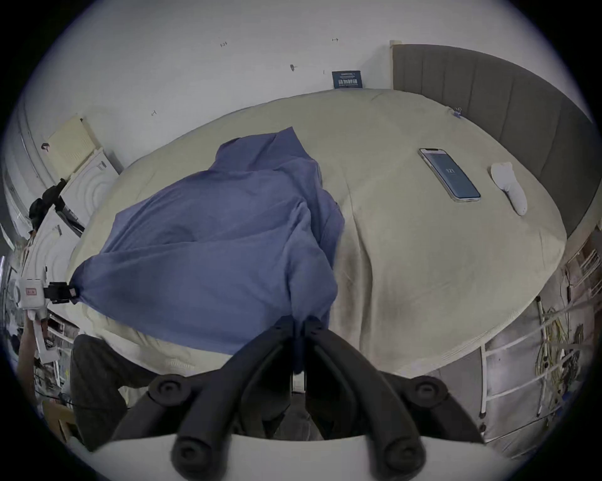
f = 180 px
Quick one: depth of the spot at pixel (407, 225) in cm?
about 19.7 cm
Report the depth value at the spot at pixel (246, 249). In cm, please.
about 18.6 cm
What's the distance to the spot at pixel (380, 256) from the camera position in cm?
about 18.3 cm
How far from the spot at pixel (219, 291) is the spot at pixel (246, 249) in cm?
about 5.3 cm
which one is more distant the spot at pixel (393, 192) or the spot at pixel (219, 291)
the spot at pixel (393, 192)
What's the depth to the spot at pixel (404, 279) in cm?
about 16.4 cm
